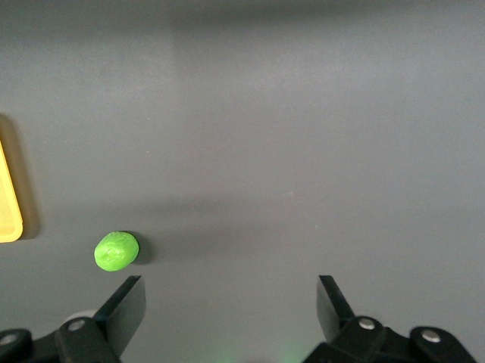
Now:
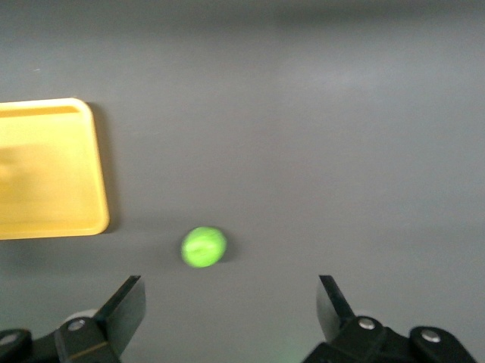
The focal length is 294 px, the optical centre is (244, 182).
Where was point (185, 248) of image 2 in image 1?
[95, 253]
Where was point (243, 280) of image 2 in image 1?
[161, 282]
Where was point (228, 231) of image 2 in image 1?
[143, 235]
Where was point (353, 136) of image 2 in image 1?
[256, 141]
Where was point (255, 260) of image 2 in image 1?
[171, 263]
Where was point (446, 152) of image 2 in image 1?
[351, 154]
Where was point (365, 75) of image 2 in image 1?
[263, 79]
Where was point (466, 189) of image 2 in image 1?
[373, 191]
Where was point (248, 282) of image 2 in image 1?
[167, 284]
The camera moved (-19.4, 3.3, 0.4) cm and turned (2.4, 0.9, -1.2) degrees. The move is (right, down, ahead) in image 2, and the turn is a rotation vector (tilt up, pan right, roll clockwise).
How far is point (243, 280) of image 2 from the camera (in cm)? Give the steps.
In image 1: (161, 282)
Lens distortion: small
Without the rotation = (161, 282) rotated by (-2.4, -0.9, 1.2) degrees = (152, 295)
Disparity in x = 152 - 243 = -91 px
Pixels from centre = 152 - 244 = -92 px
Depth = (focal length × move right - pixels from centre × move ahead) / disparity = (294 × (-19.4) - (-92) × 0.4) / (-91) = (-5703.6 - (-36.8)) / (-91) = -5666.8 / (-91) = 62.3 cm
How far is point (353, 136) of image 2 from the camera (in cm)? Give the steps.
In image 1: (256, 141)
Lens distortion: small
Without the rotation = (256, 141) rotated by (-2.4, -0.9, 1.2) degrees = (252, 154)
Disparity in x = 252 - 353 = -101 px
Pixels from centre = 252 - 244 = 8 px
Depth = (focal length × move right - pixels from centre × move ahead) / disparity = (294 × (-19.4) - 8 × 0.4) / (-101) = (-5703.6 - 3.2) / (-101) = -5706.8 / (-101) = 56.5 cm
